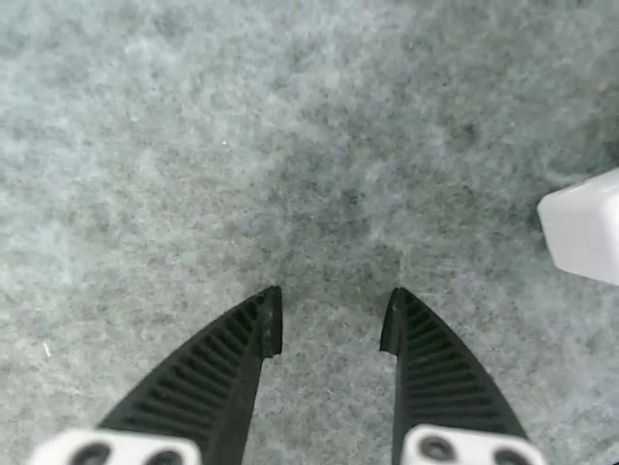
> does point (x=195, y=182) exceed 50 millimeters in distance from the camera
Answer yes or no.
yes
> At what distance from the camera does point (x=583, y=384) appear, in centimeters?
13.6
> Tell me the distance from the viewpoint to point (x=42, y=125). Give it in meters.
0.114
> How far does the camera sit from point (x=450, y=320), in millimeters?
130
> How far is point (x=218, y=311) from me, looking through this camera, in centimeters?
12.8
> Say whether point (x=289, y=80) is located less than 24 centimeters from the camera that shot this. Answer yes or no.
yes
